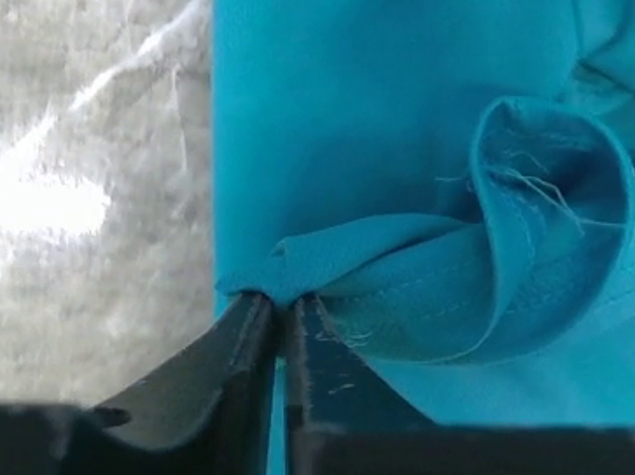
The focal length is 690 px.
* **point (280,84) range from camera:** 6.6 inches.
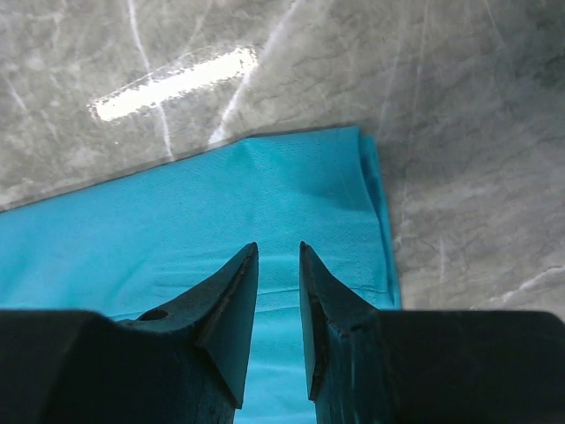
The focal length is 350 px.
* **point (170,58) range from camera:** 6.2 inches.
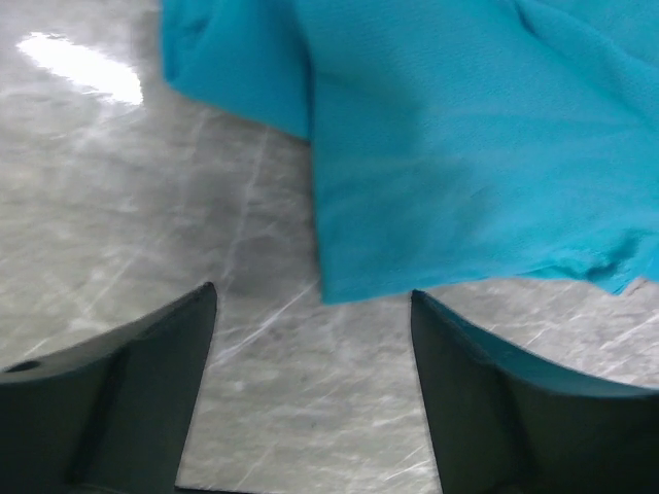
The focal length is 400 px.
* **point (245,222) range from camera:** 6.3 inches.
